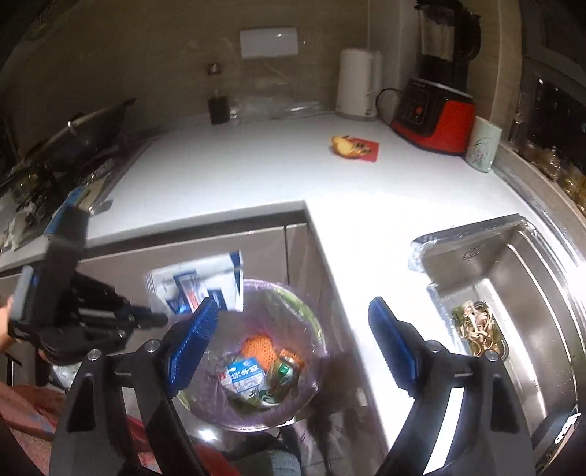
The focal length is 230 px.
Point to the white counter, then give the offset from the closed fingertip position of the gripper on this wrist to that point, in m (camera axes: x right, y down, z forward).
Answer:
[237, 175], offset (-0.098, -0.152, 0.253)

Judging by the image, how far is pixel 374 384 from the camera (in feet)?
0.49

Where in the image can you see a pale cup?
(483, 145)

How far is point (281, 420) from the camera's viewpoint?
241 mm

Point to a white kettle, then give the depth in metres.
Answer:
(356, 86), 0.574 metres

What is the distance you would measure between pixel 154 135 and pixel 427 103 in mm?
909

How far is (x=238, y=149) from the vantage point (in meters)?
0.47

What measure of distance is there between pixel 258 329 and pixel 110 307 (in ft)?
1.17

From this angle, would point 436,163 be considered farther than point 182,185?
Yes

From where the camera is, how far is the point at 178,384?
66 mm

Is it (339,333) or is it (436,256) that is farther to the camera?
(436,256)

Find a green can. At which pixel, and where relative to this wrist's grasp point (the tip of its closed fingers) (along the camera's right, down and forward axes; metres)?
(284,374), offset (-0.019, 0.245, 0.288)

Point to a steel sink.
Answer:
[513, 293]

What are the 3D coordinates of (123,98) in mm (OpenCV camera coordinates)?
(-631, -534, 536)

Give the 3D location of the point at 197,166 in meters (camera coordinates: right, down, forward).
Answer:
(-0.198, -0.155, 0.425)

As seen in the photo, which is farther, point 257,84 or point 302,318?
point 257,84

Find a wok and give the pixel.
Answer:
(84, 135)

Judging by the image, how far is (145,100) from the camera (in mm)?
577

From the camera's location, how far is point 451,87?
0.36m

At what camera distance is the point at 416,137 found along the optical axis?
48.1cm

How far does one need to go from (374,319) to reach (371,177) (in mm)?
323

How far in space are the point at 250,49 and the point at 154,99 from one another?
1.279 ft

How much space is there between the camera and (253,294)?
40.5 centimetres
